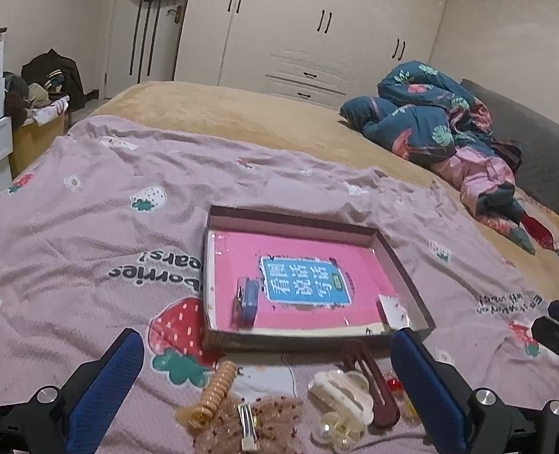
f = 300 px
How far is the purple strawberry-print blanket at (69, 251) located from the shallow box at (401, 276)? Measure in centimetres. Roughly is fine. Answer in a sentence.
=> I'd say 49 cm.
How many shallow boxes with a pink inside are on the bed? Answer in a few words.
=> One box
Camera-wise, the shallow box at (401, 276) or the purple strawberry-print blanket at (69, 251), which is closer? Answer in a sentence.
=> The purple strawberry-print blanket sits closer.
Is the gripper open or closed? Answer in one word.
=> Open
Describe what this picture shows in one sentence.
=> A gripper reaches over a bed covered with a purple strawberry-print cloth, where a shallow pink-lined box and several small objects lie, with a bundled floral quilt and white cabinets behind.
